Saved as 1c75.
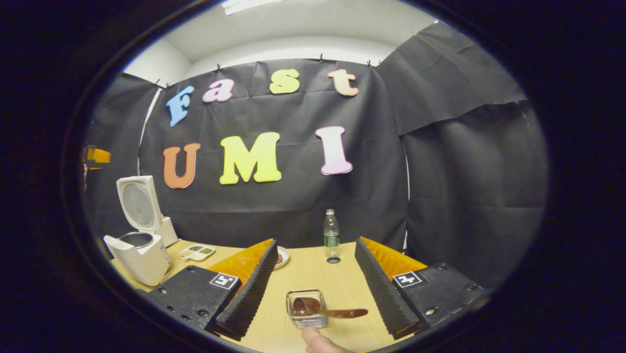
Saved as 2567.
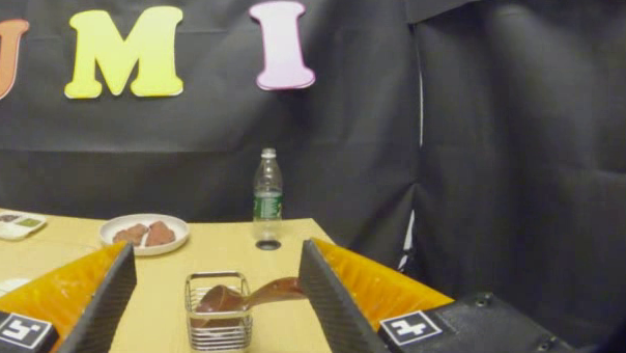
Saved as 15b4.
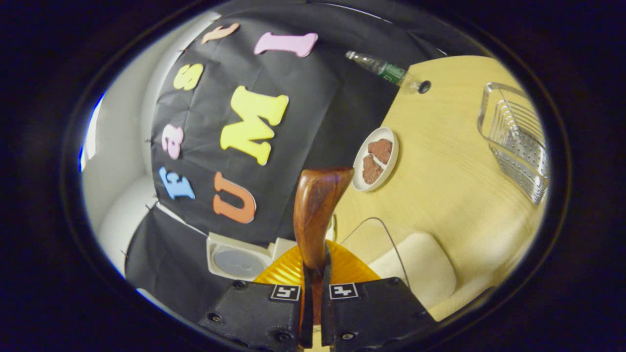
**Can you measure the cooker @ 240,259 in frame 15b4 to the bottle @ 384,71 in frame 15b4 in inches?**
Around 28.3 in.

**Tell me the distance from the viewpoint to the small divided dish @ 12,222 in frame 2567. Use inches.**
Around 21.5 in.

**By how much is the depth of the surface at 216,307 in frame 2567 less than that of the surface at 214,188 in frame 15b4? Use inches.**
16.3 in.

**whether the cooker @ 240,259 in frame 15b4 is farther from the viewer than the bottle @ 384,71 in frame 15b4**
Yes.

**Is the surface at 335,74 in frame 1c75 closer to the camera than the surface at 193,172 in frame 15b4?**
No.

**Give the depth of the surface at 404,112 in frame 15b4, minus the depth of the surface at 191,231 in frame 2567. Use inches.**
-13.5 in.

